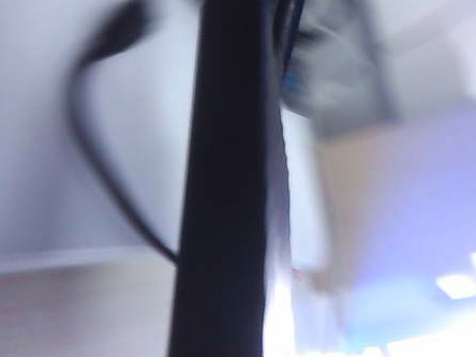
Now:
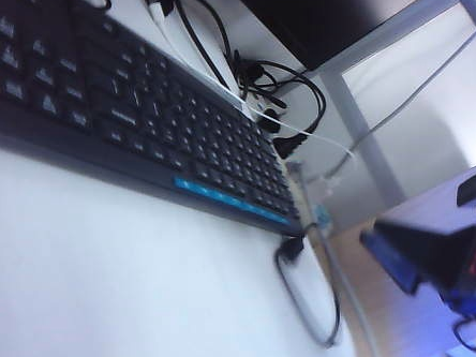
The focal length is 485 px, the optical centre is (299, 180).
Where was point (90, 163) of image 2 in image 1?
out of view
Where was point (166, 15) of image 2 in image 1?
out of view
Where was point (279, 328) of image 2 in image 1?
hidden
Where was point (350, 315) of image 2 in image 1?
hidden
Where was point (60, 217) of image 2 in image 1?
out of view
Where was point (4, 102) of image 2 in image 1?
out of view
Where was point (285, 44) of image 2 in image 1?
out of view
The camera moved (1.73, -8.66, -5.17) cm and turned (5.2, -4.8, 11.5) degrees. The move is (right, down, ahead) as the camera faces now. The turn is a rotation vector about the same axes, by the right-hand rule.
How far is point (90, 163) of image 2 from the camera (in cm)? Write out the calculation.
In image 1: out of view, so can't triangulate
Estimated depth ≈ 25.9 cm
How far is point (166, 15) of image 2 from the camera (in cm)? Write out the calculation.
In image 1: out of view, so can't triangulate
Estimated depth ≈ 50.4 cm
